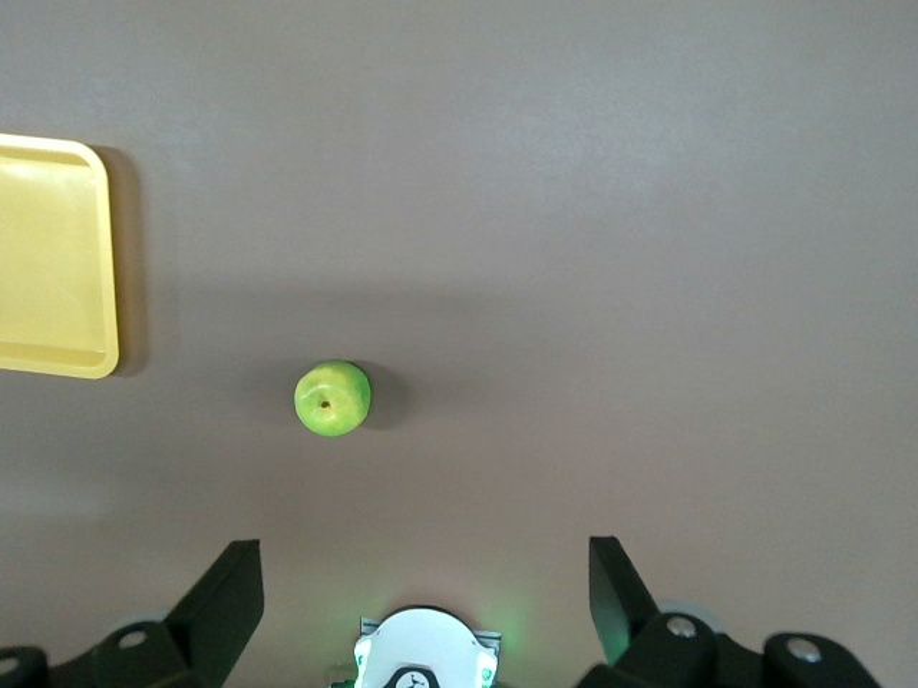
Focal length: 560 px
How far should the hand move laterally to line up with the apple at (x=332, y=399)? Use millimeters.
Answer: Left: 122 millimeters
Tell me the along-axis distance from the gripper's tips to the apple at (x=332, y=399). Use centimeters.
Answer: 41.9 centimeters
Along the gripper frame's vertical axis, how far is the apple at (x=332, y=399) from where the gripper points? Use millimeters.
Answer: Down: 45 millimeters
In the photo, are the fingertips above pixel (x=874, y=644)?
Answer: Yes
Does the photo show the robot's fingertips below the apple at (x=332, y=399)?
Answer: Yes
